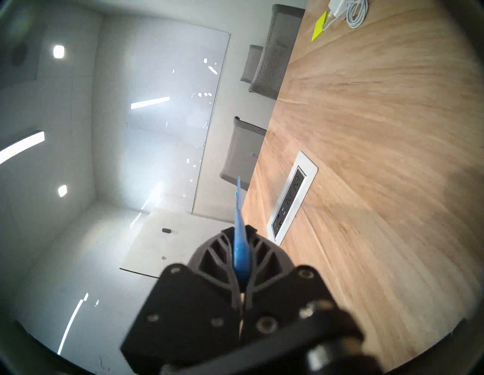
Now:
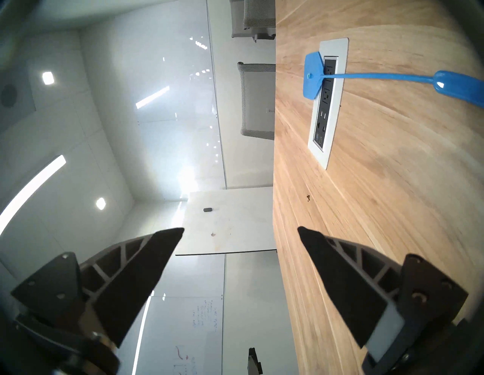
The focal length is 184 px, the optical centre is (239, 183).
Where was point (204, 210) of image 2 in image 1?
[163, 230]
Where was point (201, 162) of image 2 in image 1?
[175, 181]
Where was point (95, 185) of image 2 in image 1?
[64, 171]
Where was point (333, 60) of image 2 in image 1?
[303, 176]
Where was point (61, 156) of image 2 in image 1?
[42, 133]
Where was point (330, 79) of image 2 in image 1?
[296, 189]
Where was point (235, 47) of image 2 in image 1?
[240, 90]
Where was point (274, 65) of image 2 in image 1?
[264, 131]
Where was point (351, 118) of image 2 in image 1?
[299, 233]
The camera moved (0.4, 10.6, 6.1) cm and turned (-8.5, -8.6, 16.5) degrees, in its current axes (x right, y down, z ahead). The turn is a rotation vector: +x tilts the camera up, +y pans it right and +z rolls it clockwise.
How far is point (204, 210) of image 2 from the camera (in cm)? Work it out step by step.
In image 1: (163, 230)
Lens distortion: small
Without the rotation = (163, 230) rotated by (8.5, 8.6, -16.5) degrees = (206, 215)
Disparity in y = 215 − 210 = 5 px, too small to triangulate
Estimated depth ≈ 282.3 cm
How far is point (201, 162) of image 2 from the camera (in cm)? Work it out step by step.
In image 1: (175, 181)
Lens distortion: small
Without the rotation = (175, 181) rotated by (8.5, 8.6, -16.5) degrees = (202, 168)
Disparity in y = 168 − 162 = 6 px, too small to triangulate
Estimated depth ≈ 308.8 cm
